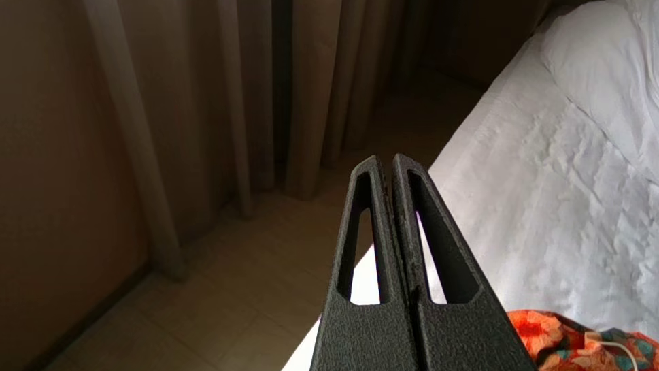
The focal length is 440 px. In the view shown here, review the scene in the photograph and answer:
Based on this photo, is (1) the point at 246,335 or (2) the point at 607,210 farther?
(1) the point at 246,335

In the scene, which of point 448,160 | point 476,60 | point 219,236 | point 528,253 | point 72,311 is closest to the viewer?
point 528,253

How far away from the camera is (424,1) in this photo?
184.0 centimetres

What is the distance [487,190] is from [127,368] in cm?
108.6

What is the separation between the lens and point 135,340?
1.31 meters

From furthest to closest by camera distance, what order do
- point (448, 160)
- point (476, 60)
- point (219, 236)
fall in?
point (476, 60)
point (219, 236)
point (448, 160)

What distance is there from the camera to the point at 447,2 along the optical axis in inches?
80.22

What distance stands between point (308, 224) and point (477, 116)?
0.80 m

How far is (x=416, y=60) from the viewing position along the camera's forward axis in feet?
7.08

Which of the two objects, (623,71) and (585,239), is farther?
(623,71)

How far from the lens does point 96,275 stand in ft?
4.16

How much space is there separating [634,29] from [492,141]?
520mm

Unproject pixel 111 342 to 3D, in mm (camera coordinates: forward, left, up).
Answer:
(1295, 636, -460)

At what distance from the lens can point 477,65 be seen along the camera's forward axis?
6.923ft

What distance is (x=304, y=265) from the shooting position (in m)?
1.56

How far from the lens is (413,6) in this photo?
1.85 meters

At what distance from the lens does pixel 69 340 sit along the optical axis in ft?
4.13

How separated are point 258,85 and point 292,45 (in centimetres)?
13.2

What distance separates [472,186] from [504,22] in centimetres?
127.2

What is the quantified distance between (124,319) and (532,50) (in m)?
1.55

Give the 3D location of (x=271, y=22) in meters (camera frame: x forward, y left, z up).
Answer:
(1.028, 0.134, 0.378)

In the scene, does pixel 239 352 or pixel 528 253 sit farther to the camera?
pixel 239 352

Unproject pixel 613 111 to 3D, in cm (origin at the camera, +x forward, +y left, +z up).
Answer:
(112.6, -75.0, 19.6)
